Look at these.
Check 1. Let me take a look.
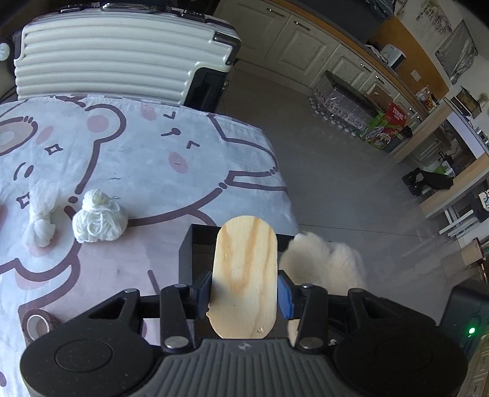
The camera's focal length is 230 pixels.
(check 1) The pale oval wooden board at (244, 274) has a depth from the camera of 143 millimetres.
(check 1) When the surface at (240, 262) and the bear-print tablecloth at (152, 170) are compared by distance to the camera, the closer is the surface at (240, 262).
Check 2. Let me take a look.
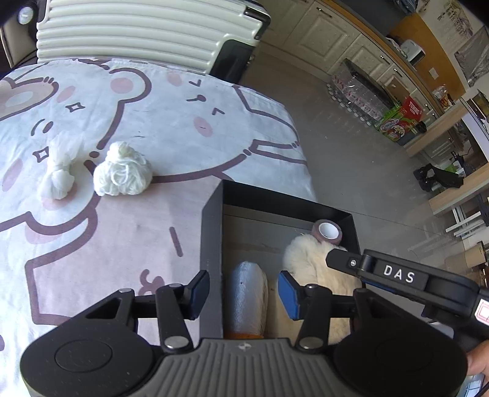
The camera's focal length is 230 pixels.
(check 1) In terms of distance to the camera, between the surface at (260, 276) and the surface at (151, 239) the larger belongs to the surface at (151, 239).
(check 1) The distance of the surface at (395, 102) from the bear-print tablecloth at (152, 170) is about 1870 millimetres.
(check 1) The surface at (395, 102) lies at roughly 1312 millimetres from the camera.
